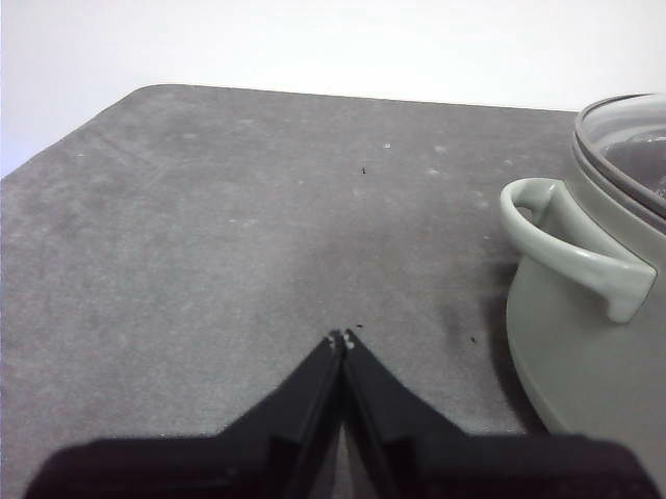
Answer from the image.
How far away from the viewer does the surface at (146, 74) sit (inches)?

Maybe 28.6 inches.

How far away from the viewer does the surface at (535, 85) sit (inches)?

Maybe 28.9 inches.

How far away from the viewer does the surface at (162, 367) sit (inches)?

Maybe 10.6 inches.

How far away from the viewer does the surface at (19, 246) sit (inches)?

Maybe 14.1 inches.

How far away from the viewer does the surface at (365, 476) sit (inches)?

Maybe 3.6 inches.

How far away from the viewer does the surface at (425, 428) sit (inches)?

Maybe 3.2 inches.

